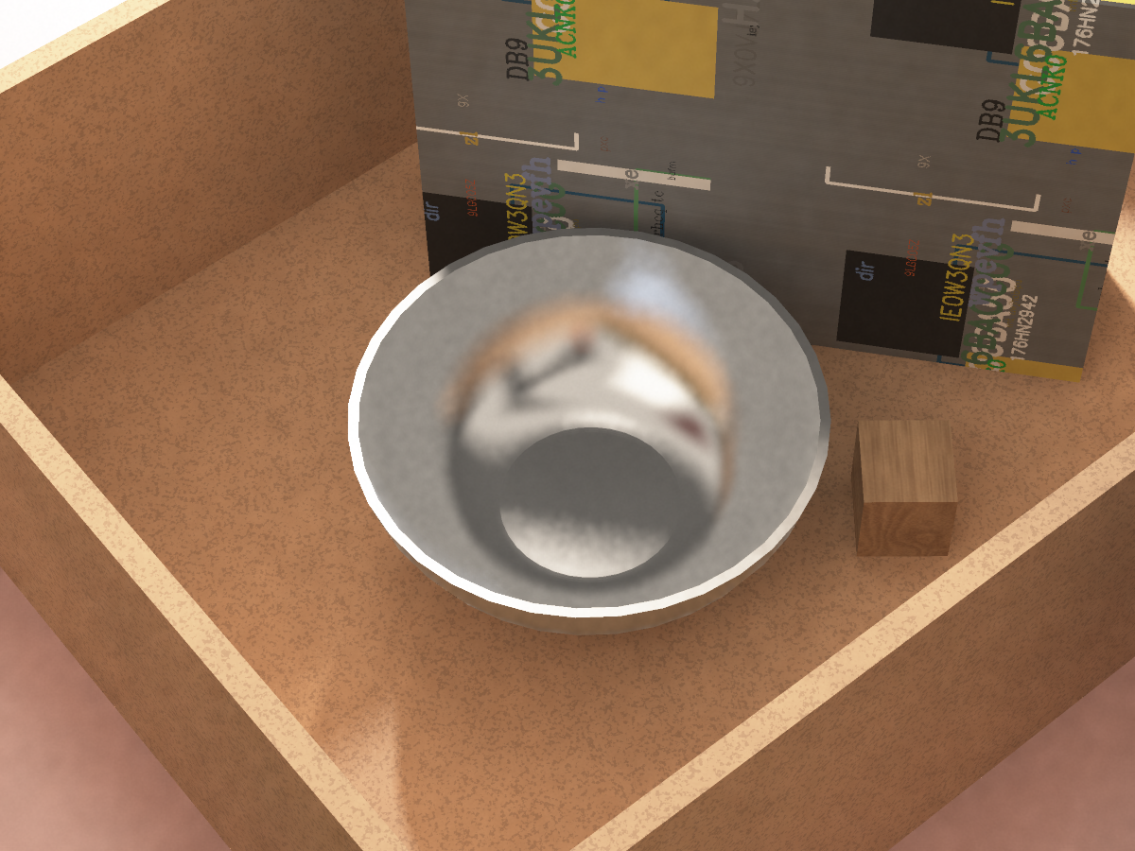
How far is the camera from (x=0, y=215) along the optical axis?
758 millimetres

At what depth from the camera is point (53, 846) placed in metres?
0.720

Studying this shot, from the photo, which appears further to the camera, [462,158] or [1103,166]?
[462,158]

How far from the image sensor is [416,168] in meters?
0.862

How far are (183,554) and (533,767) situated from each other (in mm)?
128

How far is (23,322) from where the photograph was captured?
796 mm

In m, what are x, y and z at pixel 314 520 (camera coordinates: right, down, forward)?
(-0.076, 0.029, 0.780)

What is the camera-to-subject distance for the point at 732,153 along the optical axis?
0.750 metres

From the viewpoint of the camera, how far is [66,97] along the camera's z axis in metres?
0.744

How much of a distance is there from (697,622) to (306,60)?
0.214 meters

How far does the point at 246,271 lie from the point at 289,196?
29 mm

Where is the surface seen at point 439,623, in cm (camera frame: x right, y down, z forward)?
(-3.8, 5.8, 75.7)

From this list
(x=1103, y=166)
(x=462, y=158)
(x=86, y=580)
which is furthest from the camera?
(x=462, y=158)

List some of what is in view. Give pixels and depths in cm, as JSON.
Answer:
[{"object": "block", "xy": [903, 488], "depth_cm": 74.8}]

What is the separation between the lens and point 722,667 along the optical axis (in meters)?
0.747

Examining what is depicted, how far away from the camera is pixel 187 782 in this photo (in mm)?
717

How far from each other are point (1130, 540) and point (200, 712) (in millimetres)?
245

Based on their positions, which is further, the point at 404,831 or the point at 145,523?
the point at 145,523
